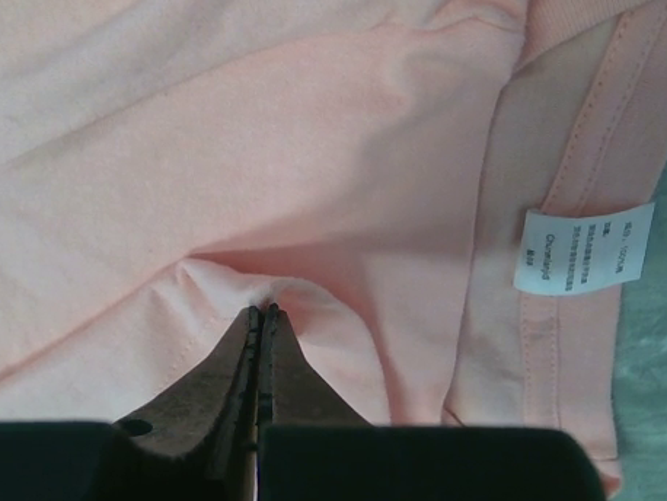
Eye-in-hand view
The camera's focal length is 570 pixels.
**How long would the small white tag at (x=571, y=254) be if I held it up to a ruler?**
35 millimetres.

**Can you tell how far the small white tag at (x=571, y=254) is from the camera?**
161 millimetres.

